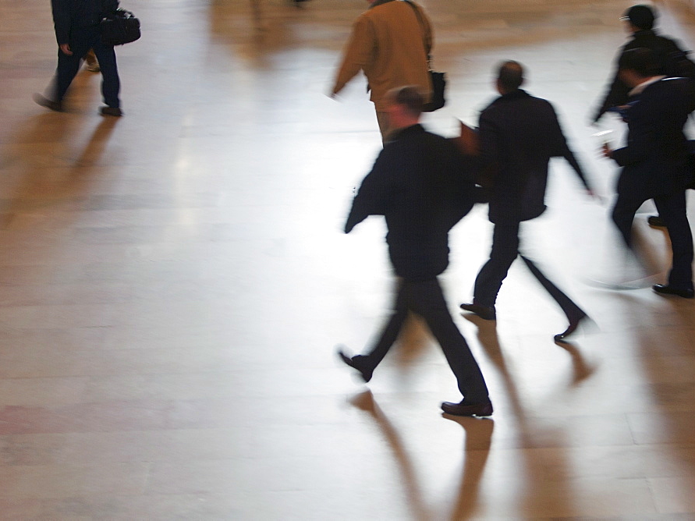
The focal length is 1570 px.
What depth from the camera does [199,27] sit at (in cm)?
1506

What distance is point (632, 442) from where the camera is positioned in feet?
21.0

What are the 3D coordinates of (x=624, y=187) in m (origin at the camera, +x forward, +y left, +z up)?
(7.74, -1.37, 0.36)

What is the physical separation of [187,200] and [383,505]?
4.33m

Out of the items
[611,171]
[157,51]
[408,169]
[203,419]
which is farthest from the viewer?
[157,51]

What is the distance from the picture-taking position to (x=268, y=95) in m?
12.4

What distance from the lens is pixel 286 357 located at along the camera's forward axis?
7.50 metres

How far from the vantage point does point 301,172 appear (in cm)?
1044

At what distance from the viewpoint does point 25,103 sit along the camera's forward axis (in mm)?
12380

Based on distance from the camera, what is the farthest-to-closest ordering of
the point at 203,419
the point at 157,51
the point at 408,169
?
the point at 157,51 > the point at 203,419 > the point at 408,169

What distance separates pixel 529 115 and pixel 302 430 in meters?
1.65

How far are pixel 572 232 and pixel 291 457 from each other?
3232mm

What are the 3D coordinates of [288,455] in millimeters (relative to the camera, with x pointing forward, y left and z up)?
(6421, 243, -801)

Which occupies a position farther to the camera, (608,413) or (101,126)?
(101,126)

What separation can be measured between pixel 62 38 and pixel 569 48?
15.3 ft

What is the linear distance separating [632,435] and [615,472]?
35cm

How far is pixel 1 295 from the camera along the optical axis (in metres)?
8.42

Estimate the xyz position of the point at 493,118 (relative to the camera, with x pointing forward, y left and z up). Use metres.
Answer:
(6.64, -0.62, 0.60)

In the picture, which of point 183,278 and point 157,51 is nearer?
point 183,278

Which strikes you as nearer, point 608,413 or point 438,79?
point 608,413

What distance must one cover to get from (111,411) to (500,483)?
185cm

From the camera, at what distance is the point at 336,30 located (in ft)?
49.0

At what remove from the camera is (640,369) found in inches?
282
